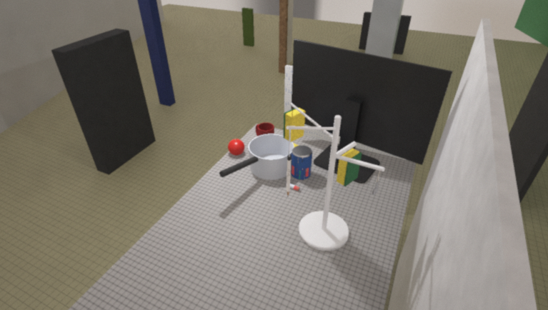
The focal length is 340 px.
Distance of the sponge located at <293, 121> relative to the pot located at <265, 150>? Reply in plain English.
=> Around 429 mm.
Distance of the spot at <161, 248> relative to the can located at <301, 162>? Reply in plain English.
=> Around 537 mm.
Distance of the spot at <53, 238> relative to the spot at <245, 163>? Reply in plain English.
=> Around 1346 mm.
